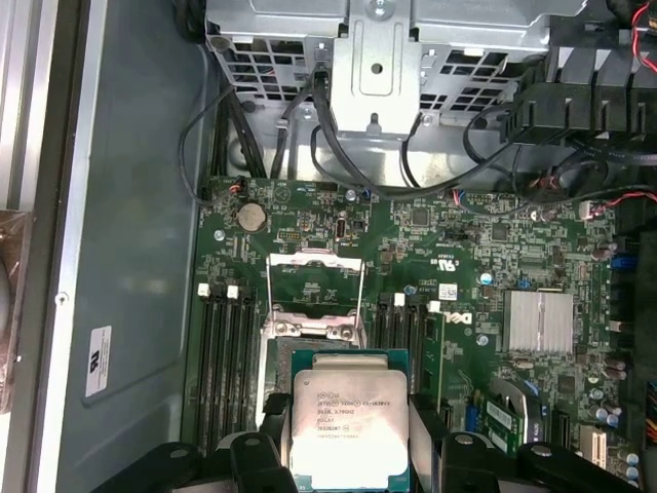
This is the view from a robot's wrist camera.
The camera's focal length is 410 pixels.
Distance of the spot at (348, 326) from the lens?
28.7 cm
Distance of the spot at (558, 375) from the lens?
28.7 cm
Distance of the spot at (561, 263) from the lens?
29.1 cm
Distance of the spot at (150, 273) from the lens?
23.3 cm
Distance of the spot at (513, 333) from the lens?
27.9 cm
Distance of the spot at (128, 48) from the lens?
18.8 cm
